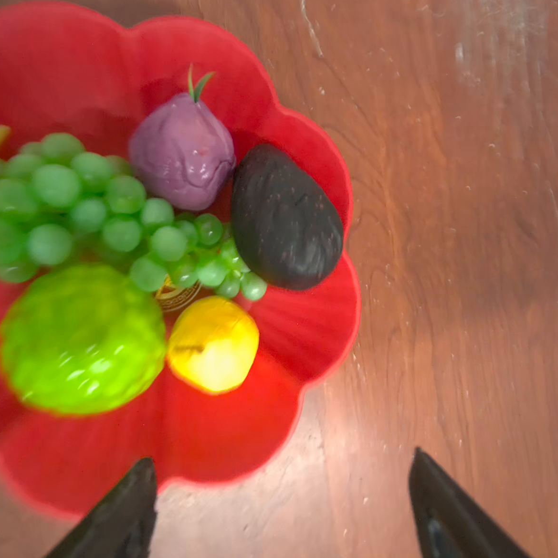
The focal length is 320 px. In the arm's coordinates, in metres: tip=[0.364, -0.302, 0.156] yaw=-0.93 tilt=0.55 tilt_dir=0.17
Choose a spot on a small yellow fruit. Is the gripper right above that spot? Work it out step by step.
Small yellow fruit: pixel (212, 347)
Going straight down, the gripper lands at: (237, 377)
Error right in the image ~ -0.015 m
Error up in the image ~ 0.019 m
Image right, in the arm's axes = (cos(yaw), sin(yaw)) = (cos(-0.93), sin(-0.93)) = (0.598, -0.802)
Image up, in the arm's axes = (-sin(yaw), cos(yaw)) = (0.802, 0.598)
Move = error right * image right + error up * image up = -0.015 * (0.598, -0.802) + 0.019 * (0.802, 0.598) = (0.006, 0.023) m
Goal = tip + move = (0.364, -0.302) + (0.006, 0.023) = (0.370, -0.279) m
Length of the move = sqrt(0.006**2 + 0.023**2) = 0.024 m
Lined up (within 0.02 m)? 0.024 >= 0.02, so no
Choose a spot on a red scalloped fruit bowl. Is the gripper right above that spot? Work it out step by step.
Red scalloped fruit bowl: pixel (49, 68)
Going straight down, the gripper lands at: (237, 377)
Error right in the image ~ -0.098 m
Error up in the image ~ 0.159 m
Image right, in the arm's axes = (cos(yaw), sin(yaw)) = (cos(-0.93), sin(-0.93)) = (0.598, -0.802)
Image up, in the arm's axes = (-sin(yaw), cos(yaw)) = (0.802, 0.598)
Move = error right * image right + error up * image up = -0.098 * (0.598, -0.802) + 0.159 * (0.802, 0.598) = (0.069, 0.174) m
Goal = tip + move = (0.364, -0.302) + (0.069, 0.174) = (0.433, -0.128) m
Length of the move = sqrt(0.069**2 + 0.174**2) = 0.187 m
Lined up (within 0.02 m)? 0.187 >= 0.02, so no
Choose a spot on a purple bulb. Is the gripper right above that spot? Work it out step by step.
Purple bulb: pixel (180, 148)
Going straight down, the gripper lands at: (237, 377)
Error right in the image ~ -0.032 m
Error up in the image ~ 0.119 m
Image right, in the arm's axes = (cos(yaw), sin(yaw)) = (cos(-0.93), sin(-0.93)) = (0.598, -0.802)
Image up, in the arm's axes = (-sin(yaw), cos(yaw)) = (0.802, 0.598)
Move = error right * image right + error up * image up = -0.032 * (0.598, -0.802) + 0.119 * (0.802, 0.598) = (0.076, 0.097) m
Goal = tip + move = (0.364, -0.302) + (0.076, 0.097) = (0.440, -0.205) m
Length of the move = sqrt(0.076**2 + 0.097**2) = 0.123 m
Lined up (within 0.02 m)? 0.123 >= 0.02, so no
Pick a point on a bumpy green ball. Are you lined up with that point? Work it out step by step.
Bumpy green ball: pixel (81, 333)
Going straight down, the gripper lands at: (237, 377)
Error right in the image ~ -0.075 m
Error up in the image ~ 0.031 m
Image right, in the arm's axes = (cos(yaw), sin(yaw)) = (cos(-0.93), sin(-0.93)) = (0.598, -0.802)
Image up, in the arm's axes = (-sin(yaw), cos(yaw)) = (0.802, 0.598)
Move = error right * image right + error up * image up = -0.075 * (0.598, -0.802) + 0.031 * (0.802, 0.598) = (-0.020, 0.079) m
Goal = tip + move = (0.364, -0.302) + (-0.020, 0.079) = (0.344, -0.223) m
Length of the move = sqrt((-0.020)**2 + 0.079**2) = 0.081 m
Lined up (within 0.02 m)? 0.081 >= 0.02, so no
